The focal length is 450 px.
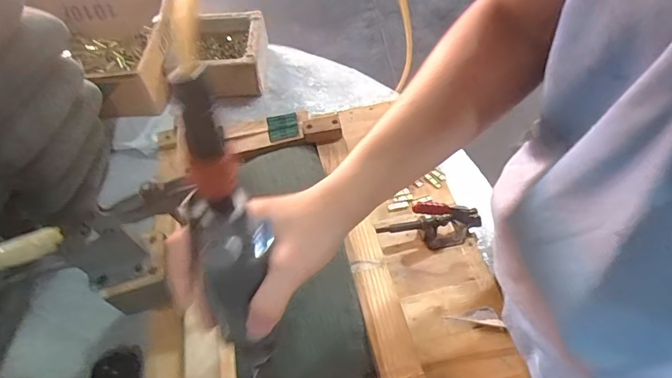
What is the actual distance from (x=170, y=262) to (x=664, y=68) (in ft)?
1.032

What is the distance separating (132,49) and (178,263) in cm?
76.0

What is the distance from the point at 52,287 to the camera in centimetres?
60.8

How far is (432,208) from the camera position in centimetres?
58.0

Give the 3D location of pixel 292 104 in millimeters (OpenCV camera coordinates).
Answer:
(-79, -157, 839)

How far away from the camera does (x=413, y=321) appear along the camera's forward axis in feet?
1.821

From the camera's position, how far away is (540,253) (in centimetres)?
32.5

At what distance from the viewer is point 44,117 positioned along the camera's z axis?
1.849 ft

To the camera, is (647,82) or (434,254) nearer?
(647,82)

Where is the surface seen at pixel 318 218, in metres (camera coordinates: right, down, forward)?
(-0.013, 0.023, 0.340)

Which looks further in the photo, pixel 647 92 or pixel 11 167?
pixel 11 167

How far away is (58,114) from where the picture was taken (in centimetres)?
58.5

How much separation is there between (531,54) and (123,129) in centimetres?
67.3

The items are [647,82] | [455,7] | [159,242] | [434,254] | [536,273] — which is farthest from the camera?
[455,7]

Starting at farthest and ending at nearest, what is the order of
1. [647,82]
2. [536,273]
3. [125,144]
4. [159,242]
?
[125,144] → [159,242] → [536,273] → [647,82]

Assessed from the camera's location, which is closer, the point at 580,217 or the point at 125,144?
the point at 580,217

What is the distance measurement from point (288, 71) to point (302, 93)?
6.5 centimetres

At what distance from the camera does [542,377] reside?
1.395ft

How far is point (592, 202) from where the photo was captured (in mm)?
269

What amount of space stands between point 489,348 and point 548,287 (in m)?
0.238

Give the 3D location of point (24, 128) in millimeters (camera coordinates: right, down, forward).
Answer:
(-361, -70, 537)

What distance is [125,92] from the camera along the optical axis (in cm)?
75.5

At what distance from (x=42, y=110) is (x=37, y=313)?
0.853 feet
